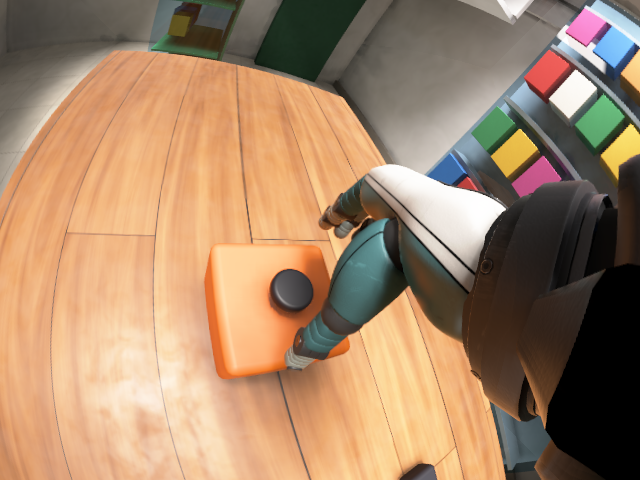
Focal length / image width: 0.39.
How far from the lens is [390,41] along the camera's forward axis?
2511mm

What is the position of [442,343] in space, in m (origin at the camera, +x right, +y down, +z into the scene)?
(0.244, 0.206, 0.431)

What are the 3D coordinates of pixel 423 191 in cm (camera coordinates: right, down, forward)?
(3.6, -1.7, 8.2)

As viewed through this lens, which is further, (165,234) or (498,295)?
(165,234)

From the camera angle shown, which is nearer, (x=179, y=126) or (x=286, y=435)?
(x=286, y=435)

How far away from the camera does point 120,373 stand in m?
0.181

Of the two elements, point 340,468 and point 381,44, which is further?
point 381,44

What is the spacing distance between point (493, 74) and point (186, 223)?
8.314 ft

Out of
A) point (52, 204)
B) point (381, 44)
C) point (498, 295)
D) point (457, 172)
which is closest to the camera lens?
point (498, 295)

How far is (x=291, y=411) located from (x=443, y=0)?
3.647 m

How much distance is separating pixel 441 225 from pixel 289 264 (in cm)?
20.6

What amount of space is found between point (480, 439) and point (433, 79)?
9.340ft

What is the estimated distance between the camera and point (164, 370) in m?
0.210

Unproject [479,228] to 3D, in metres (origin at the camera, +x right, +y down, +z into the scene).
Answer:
(0.042, -0.003, 0.057)

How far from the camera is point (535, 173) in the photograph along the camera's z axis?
2.642 feet

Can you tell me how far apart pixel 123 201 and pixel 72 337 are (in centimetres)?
20.0

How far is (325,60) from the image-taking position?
116.99 inches

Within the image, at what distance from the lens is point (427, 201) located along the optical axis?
75 mm

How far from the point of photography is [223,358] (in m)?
0.184

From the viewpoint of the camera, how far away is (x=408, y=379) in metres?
0.350

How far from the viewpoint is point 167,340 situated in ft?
0.755

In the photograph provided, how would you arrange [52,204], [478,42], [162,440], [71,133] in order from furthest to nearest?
[478,42] → [71,133] → [52,204] → [162,440]

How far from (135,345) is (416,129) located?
9.009ft
